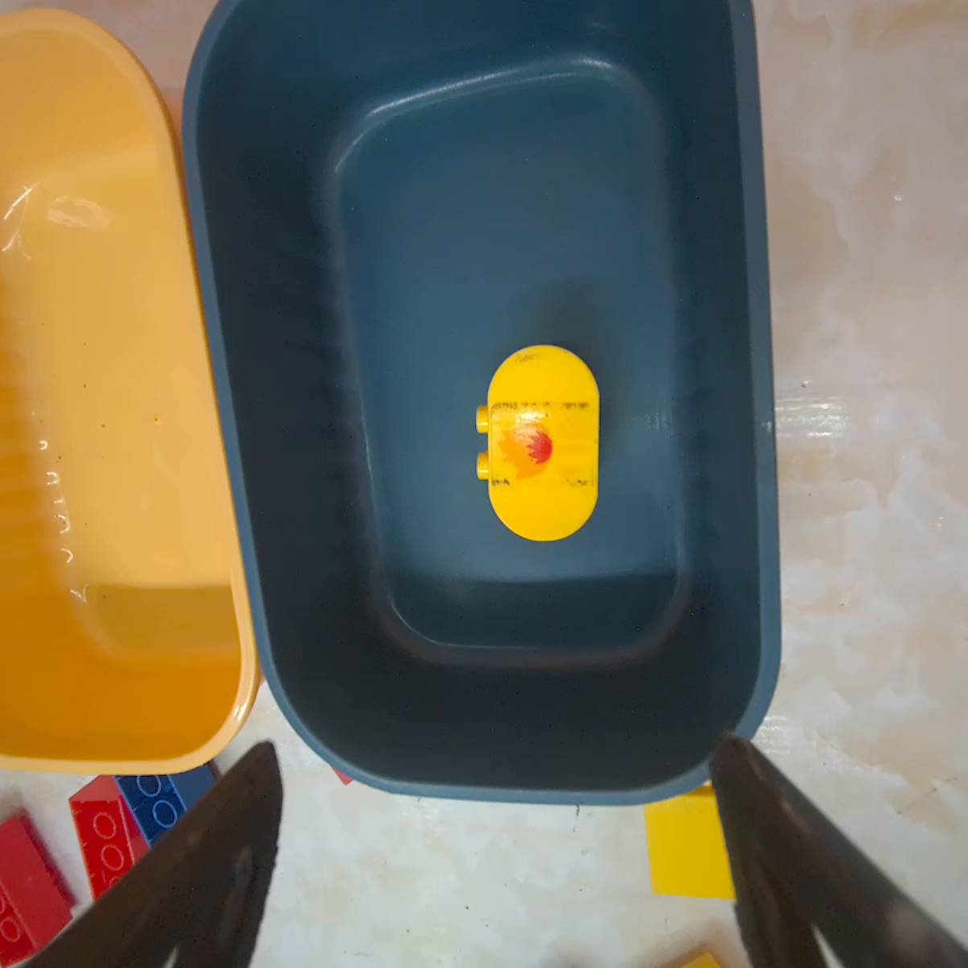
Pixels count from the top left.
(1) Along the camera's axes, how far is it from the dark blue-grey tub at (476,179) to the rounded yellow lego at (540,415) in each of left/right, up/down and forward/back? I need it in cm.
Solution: 2.3 to the right, 8.8 down, 2.6 back
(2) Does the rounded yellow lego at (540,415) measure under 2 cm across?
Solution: no
